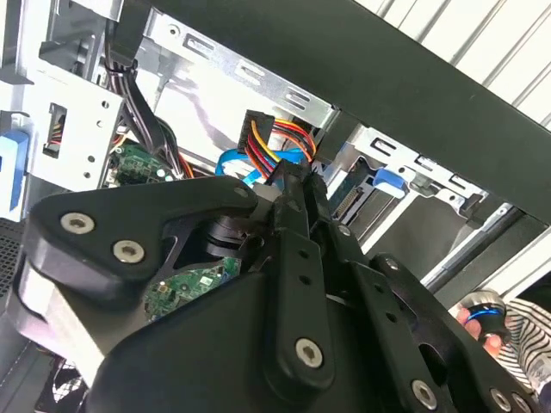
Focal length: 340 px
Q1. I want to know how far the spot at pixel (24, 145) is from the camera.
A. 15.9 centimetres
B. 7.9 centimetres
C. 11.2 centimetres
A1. A

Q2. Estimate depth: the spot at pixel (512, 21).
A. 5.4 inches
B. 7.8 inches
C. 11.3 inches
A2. C

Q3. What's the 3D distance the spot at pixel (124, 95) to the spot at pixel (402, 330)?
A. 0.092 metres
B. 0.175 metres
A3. B

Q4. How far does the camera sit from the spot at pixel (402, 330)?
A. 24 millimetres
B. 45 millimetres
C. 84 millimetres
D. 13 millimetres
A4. C

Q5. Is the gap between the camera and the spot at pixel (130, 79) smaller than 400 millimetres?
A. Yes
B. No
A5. A

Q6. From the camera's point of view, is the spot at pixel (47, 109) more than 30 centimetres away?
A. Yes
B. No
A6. B

